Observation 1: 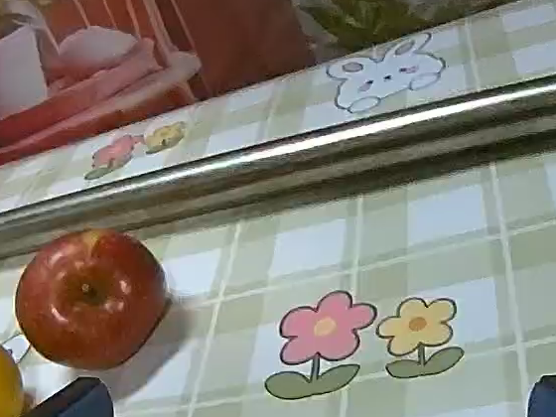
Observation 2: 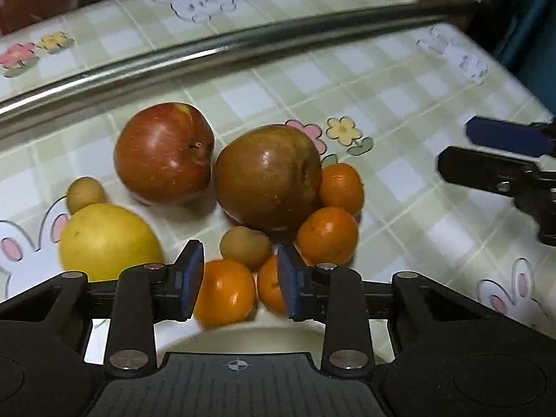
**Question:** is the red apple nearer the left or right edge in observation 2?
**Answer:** left

